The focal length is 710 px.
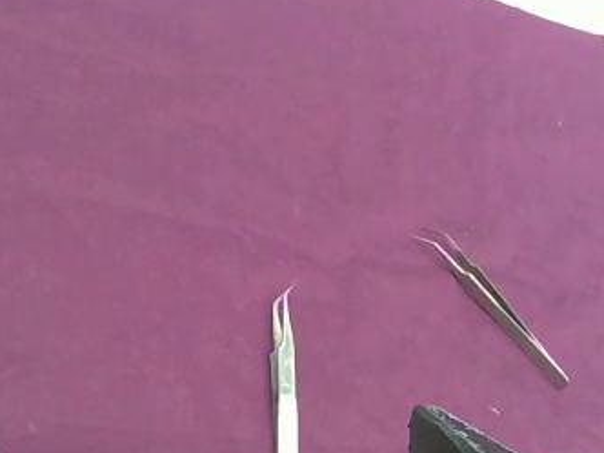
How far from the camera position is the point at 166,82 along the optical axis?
0.395 meters

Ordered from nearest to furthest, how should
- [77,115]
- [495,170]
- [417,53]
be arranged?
[77,115]
[495,170]
[417,53]

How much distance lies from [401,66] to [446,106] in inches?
1.65

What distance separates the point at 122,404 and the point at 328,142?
21.3 cm

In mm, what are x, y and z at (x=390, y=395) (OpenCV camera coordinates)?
(42, 82, 340)

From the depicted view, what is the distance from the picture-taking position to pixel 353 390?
0.332 metres

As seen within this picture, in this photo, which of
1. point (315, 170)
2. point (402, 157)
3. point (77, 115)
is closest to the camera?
point (77, 115)

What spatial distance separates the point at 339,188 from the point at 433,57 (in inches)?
7.04

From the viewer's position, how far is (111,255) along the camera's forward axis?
1.027 ft

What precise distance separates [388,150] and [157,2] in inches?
6.49

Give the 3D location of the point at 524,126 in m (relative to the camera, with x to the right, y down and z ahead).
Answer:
(0.161, -0.071, 0.542)

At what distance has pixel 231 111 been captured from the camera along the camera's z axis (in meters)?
0.405

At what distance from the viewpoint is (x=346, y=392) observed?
1.082 ft

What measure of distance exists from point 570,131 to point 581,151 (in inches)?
0.79

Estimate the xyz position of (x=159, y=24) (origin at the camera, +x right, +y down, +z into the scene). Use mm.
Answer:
(-84, -117, 421)

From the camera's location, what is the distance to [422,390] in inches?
13.85

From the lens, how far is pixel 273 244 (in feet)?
1.187

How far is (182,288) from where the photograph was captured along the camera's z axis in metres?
0.321

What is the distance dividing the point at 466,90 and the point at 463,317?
20.3 centimetres

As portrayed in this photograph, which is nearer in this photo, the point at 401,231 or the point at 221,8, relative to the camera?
the point at 401,231

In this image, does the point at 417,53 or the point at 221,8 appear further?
the point at 417,53

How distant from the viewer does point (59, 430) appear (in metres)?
0.257
